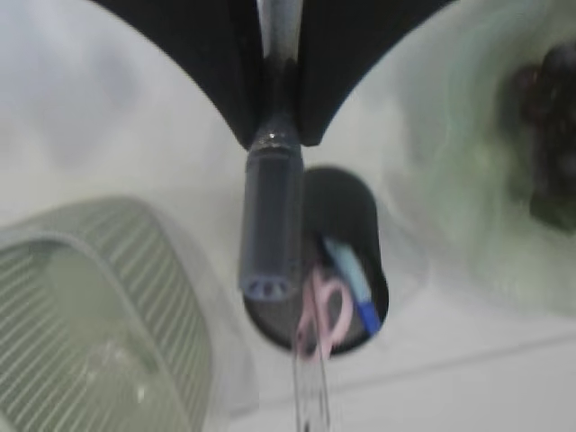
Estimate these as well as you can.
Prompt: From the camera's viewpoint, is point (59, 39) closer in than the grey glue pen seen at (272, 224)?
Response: no

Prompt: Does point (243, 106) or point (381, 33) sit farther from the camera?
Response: point (243, 106)

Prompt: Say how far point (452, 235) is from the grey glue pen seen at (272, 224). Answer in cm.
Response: 21.1

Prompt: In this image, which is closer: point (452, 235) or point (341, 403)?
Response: point (452, 235)

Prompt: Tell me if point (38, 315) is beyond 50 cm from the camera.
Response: no

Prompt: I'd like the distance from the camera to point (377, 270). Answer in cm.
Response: 24.4

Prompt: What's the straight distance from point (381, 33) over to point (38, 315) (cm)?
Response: 41.7

